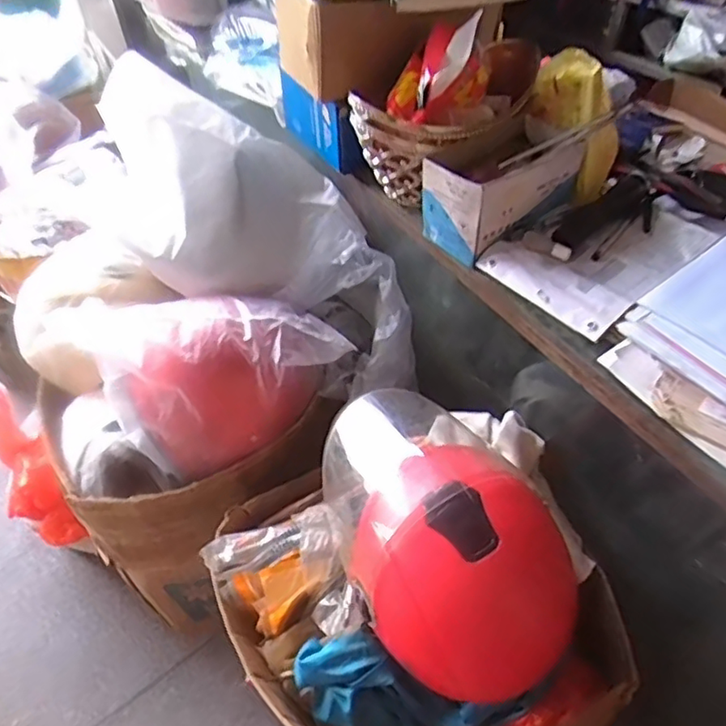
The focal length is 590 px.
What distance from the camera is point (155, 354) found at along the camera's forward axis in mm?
758

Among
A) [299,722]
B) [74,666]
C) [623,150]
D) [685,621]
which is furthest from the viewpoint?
[74,666]

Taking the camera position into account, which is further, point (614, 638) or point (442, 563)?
point (614, 638)

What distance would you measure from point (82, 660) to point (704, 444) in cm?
134.9

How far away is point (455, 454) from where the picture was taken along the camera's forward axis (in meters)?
0.651

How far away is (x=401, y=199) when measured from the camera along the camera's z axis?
768 millimetres

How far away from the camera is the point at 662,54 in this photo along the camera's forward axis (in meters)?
1.786

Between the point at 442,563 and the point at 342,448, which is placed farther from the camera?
the point at 342,448

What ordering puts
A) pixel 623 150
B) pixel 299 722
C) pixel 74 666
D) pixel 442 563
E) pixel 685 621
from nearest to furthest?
1. pixel 442 563
2. pixel 299 722
3. pixel 623 150
4. pixel 685 621
5. pixel 74 666

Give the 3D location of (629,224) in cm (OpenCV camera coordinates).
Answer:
(31.0, -16.1, 68.9)

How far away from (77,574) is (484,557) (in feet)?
3.974

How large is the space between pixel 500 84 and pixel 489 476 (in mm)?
484

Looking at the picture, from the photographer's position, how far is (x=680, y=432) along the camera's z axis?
0.520 m

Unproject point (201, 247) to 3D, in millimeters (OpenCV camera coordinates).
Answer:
(-229, -164, 841)

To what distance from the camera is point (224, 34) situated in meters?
1.024

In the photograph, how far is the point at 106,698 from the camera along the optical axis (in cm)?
126.1

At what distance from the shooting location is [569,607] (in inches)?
24.76

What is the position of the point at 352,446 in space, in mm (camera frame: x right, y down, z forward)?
(-13, 99, 706)

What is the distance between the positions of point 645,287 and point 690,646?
0.651 m

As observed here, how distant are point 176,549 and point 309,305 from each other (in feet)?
1.383

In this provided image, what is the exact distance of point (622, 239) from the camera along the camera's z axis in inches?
26.49

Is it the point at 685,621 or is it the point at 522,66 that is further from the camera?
the point at 685,621

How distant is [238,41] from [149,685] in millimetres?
1286
